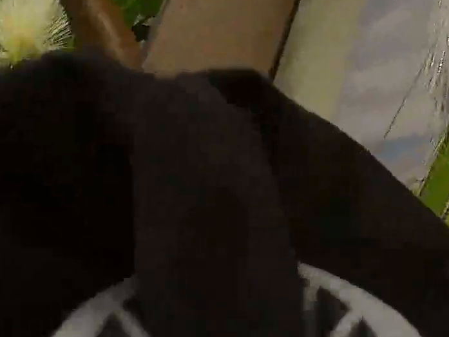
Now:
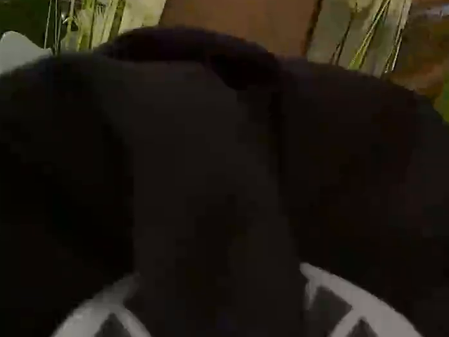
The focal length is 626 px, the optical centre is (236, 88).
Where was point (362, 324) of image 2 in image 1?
on the gripper
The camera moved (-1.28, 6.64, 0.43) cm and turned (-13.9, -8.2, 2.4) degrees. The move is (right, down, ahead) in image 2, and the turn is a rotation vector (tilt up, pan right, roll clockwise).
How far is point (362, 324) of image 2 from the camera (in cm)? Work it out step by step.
Same point in image 1: it moves with the camera, so can't triangulate
Depth ≈ 9.3 cm
